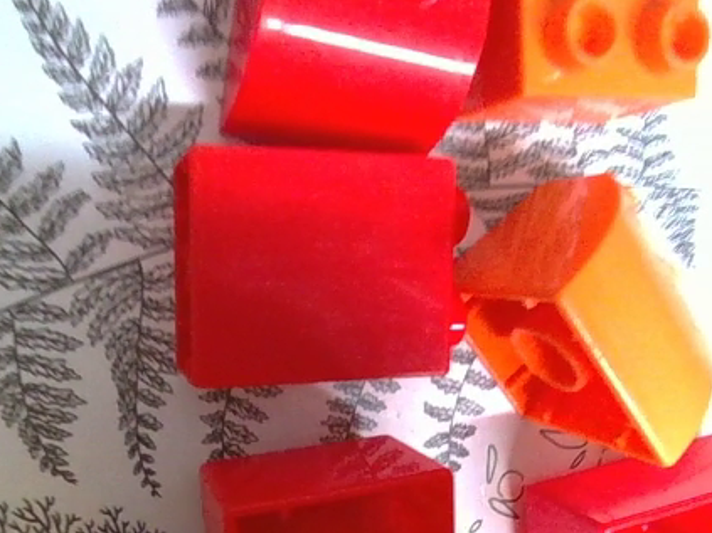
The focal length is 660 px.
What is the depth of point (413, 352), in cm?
9.4
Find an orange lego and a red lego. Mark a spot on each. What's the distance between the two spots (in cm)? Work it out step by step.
Orange lego: pixel (579, 325), depth ≈ 8.3 cm
Red lego: pixel (315, 254), depth ≈ 8.8 cm
Gap across the image ≈ 3.5 cm
Depth gap = 8.8 − 8.3 = 0.5 cm
Total distance = √(gap across the image² + depth gap²) = √(3.5² + 0.5²) = 3.5 cm
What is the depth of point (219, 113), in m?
0.098
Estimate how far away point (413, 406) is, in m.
0.112
